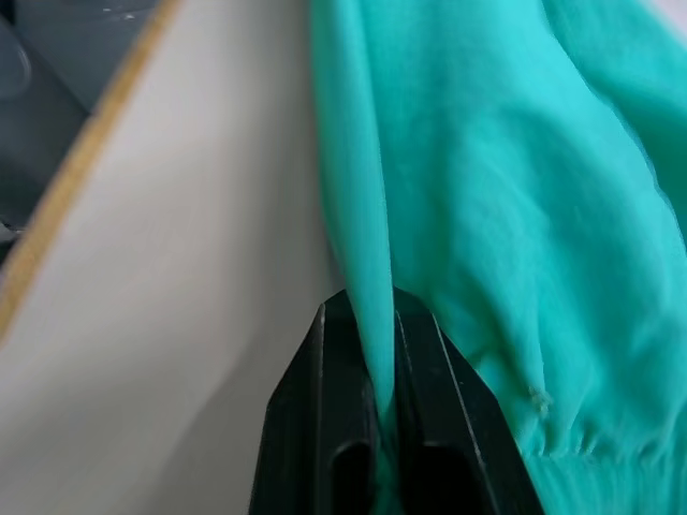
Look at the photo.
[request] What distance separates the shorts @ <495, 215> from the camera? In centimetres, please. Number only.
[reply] 8.8
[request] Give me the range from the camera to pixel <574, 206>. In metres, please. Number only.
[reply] 0.095
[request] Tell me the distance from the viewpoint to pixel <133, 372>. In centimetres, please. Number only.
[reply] 8.9
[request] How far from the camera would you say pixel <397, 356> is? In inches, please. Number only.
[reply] 2.6
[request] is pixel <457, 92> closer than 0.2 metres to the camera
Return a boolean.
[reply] True
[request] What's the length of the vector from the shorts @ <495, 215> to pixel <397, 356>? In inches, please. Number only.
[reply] 1.6
